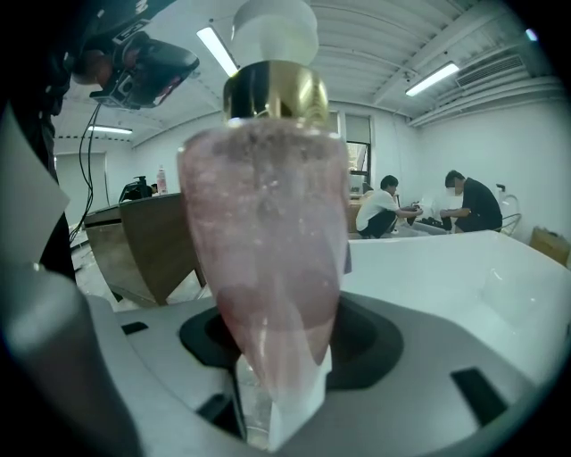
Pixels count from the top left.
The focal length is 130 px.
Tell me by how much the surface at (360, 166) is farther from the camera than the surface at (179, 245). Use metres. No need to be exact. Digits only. 2.4
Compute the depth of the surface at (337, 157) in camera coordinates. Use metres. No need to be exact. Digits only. 0.1
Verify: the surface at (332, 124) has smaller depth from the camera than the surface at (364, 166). Yes.
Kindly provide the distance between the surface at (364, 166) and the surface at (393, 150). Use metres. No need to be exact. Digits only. 0.9
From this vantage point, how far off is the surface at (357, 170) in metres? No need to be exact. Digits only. 3.2
